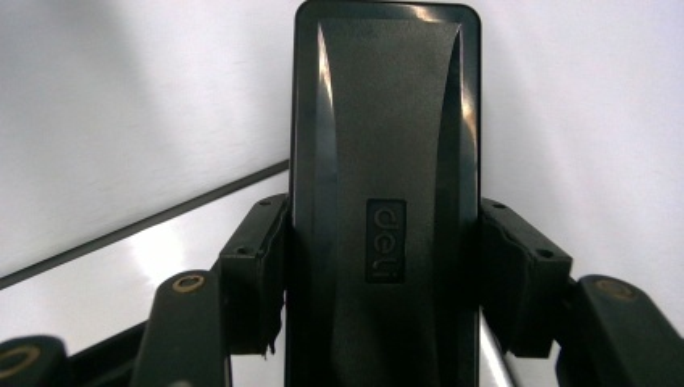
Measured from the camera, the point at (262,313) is 6.4 cm away.
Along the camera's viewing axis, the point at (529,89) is 12.8 cm out.
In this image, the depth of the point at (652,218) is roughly 13.1 cm.
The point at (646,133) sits 13.3 cm from the camera.
